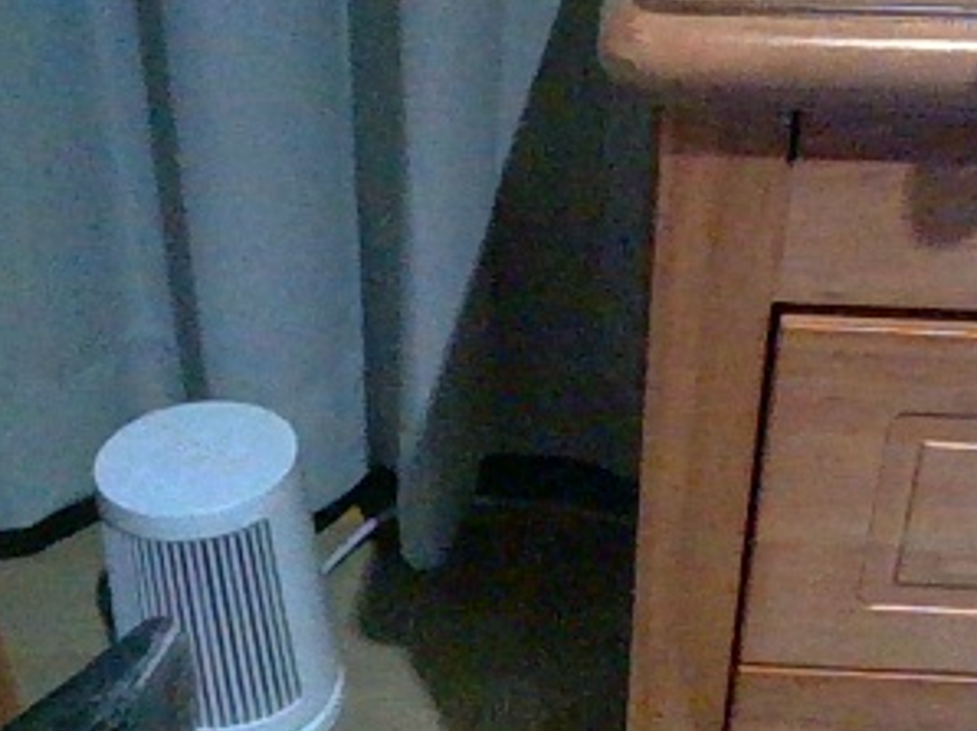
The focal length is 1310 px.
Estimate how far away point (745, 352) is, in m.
0.407
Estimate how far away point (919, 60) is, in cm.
34.5
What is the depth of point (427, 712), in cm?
82.7
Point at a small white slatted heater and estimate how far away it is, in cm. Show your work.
Pixel: (218, 578)
Opposite edges: (113, 611), (321, 568)
Span in the image = sqrt((321 - 113)**2 + (611 - 568)**2) = 212 px
Real span ~ 12.0 cm
Depth = focal length * real span / span in the image = 1310 * 12.0 / 212 = 74.2 cm
